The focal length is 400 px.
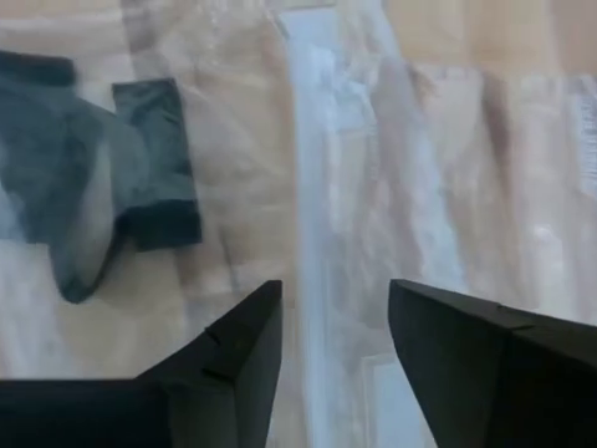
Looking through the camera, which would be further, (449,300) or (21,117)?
(21,117)

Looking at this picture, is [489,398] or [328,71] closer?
[489,398]

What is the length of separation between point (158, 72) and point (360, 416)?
0.459 feet

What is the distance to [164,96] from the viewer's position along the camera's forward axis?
0.136 m

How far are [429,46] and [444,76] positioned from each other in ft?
0.044

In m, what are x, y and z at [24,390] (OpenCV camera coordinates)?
(-0.025, 0.015, 0.036)

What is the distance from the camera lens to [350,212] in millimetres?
149

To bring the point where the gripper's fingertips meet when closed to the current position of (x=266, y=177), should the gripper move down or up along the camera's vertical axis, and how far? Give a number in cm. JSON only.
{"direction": "up", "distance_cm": 3.5}

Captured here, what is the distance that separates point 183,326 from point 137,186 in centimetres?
4.9

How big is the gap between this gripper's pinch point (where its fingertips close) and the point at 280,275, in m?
0.037

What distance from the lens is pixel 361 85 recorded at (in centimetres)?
15.4

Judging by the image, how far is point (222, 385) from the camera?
0.057m

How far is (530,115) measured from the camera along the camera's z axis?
6.71 inches

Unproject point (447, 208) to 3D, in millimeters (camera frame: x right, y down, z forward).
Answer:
(58, -6, 158)

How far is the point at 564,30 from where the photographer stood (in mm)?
177

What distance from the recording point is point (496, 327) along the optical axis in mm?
66

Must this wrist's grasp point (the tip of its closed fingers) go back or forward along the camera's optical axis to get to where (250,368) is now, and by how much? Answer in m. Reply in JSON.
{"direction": "back", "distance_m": 0.041}

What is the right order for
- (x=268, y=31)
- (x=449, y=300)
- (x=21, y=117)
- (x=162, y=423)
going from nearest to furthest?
(x=162, y=423)
(x=449, y=300)
(x=21, y=117)
(x=268, y=31)

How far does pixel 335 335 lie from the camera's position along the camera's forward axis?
0.145 metres

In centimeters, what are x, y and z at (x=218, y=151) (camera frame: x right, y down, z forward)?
(-2.8, -2.5, 14.0)

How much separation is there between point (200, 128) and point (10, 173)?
60 millimetres

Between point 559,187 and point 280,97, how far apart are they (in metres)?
0.124

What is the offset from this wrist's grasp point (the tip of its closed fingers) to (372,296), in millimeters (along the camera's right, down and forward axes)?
(17, 8, 40)

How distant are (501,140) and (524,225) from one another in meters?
0.037

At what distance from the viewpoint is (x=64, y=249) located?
4.95 inches

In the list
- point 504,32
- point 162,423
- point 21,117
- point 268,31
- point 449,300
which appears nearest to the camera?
point 162,423

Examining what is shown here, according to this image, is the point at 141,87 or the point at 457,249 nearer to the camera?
the point at 141,87
